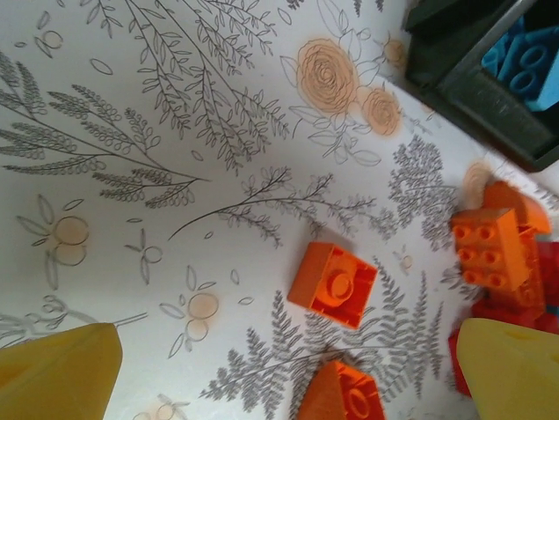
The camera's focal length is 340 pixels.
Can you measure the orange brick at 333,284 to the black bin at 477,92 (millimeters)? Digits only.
128
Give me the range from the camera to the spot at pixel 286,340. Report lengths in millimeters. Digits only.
164
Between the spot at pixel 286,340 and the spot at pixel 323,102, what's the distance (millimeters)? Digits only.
121
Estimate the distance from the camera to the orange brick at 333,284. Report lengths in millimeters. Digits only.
157
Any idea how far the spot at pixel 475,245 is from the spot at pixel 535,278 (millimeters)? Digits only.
66
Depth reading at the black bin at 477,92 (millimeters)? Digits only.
180
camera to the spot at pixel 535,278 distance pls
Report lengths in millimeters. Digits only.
238
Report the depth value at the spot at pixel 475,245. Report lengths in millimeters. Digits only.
216
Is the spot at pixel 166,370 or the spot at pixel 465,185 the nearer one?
spot at pixel 166,370
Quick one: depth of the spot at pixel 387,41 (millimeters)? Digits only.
202
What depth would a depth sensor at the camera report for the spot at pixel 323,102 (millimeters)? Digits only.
178
